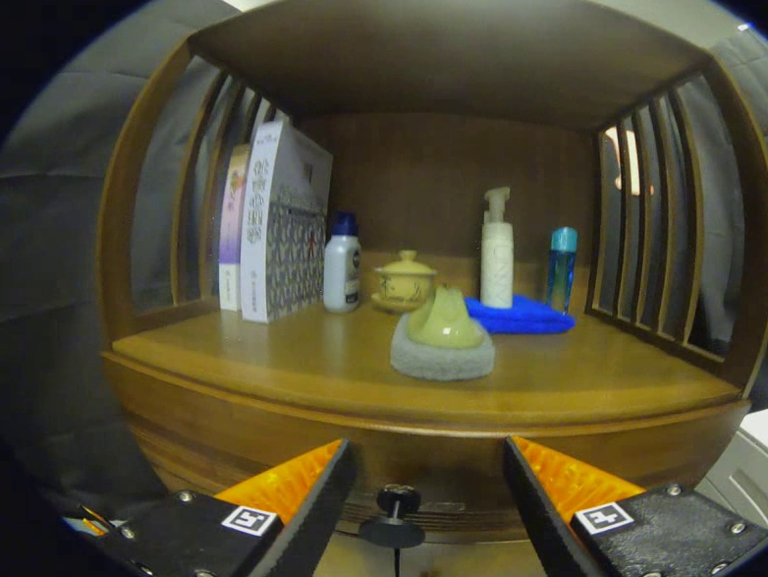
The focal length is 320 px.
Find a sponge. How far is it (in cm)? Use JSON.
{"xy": [433, 363], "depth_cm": 21.5}
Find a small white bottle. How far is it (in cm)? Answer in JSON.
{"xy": [342, 259], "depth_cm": 36.7}
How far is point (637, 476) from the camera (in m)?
0.16
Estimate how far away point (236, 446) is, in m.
0.16
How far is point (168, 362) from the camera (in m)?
0.18
